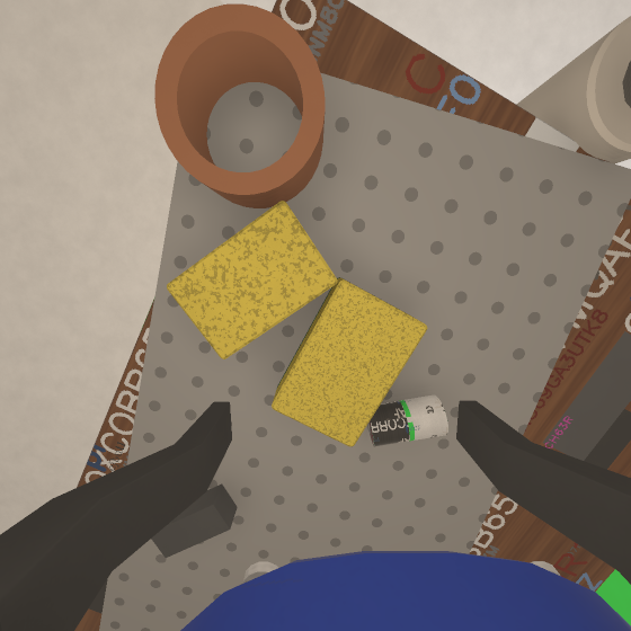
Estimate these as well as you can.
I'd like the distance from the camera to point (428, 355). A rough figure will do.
251 mm
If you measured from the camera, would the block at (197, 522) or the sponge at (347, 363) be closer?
the sponge
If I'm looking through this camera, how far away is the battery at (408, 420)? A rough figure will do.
230 mm
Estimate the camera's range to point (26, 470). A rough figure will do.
987 mm
